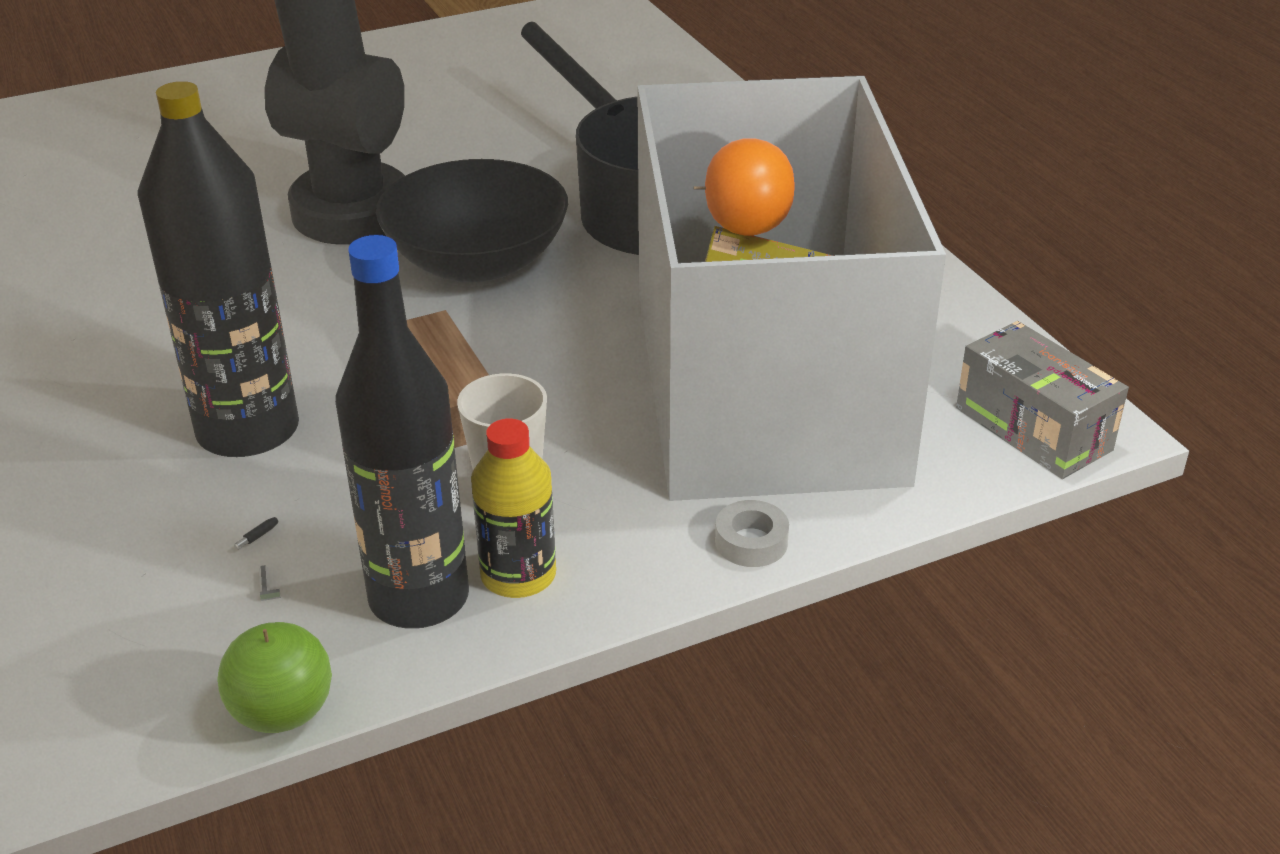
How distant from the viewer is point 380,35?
76.52 inches

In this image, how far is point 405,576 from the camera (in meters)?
1.077

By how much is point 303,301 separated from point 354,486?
45.9cm

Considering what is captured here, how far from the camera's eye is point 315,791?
188.2 cm

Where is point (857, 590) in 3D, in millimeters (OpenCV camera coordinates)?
(309, 233, 2156)

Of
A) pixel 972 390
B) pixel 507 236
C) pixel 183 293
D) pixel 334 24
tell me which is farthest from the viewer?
pixel 507 236

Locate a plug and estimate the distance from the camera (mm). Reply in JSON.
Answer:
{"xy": [257, 532], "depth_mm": 1183}

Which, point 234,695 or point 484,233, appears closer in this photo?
point 234,695

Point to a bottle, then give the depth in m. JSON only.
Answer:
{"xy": [399, 454], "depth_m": 1.009}

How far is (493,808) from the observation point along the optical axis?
6.101ft

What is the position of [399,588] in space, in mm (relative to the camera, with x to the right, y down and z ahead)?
(-172, 116, 1085)

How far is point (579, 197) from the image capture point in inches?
63.38

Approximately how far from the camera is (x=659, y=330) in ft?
4.018

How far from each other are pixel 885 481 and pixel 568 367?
1.029 ft

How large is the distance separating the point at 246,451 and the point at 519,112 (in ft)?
2.173

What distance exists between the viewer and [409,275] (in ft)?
4.889

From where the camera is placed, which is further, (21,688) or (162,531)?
(162,531)

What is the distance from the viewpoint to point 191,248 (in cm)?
114.3

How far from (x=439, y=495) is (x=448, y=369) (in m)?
0.264
